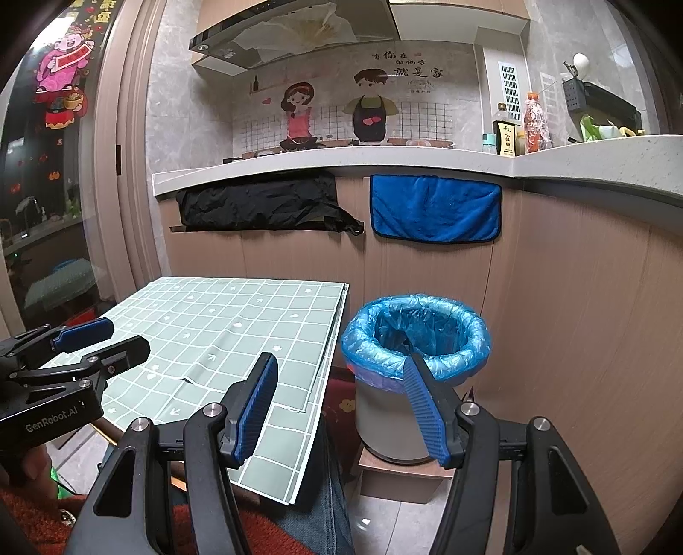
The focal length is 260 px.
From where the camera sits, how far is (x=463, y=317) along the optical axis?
45.1cm

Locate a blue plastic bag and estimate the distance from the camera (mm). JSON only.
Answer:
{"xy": [416, 337], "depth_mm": 529}

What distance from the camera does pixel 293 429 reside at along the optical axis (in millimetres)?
261

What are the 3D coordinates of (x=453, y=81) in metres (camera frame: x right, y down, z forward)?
(0.521, -0.952, 0.834)

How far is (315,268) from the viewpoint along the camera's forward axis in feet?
2.629

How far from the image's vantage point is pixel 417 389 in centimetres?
9.6

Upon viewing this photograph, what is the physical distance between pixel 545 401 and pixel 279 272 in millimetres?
805

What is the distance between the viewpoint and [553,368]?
0.303 metres

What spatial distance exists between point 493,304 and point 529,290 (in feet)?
0.705

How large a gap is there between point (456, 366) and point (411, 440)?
0.181 meters

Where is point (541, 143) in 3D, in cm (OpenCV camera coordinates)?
(62.4, -45.4, 53.8)

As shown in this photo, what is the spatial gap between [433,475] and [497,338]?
0.420m

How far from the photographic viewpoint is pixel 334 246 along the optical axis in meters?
0.754

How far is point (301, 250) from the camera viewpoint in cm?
79.4

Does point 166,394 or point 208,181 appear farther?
point 208,181

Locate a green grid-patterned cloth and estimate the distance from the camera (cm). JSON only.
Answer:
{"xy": [222, 328], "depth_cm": 43.8}

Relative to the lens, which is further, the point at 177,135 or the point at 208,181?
the point at 177,135

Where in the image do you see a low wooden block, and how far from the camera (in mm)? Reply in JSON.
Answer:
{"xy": [401, 477], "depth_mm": 467}

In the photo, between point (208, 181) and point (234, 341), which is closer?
point (234, 341)

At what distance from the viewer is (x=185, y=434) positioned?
0.061m
